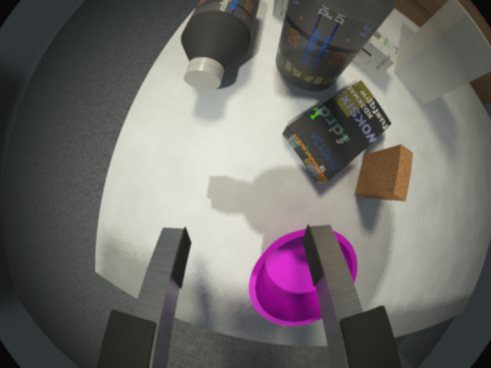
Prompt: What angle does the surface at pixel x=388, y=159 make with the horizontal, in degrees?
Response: 90

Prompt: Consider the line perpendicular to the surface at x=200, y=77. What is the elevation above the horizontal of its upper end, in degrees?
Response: 0

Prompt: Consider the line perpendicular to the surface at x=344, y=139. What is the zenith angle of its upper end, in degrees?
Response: 0

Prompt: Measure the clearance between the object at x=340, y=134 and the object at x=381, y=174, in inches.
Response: 0.3

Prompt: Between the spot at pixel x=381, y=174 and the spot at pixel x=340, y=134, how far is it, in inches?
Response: 1.9

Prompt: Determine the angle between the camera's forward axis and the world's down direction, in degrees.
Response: 1

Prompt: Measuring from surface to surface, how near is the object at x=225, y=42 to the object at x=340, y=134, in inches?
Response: 2.4

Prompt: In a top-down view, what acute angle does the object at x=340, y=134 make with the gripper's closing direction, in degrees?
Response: 35

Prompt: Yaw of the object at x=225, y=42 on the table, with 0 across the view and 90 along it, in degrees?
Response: 81

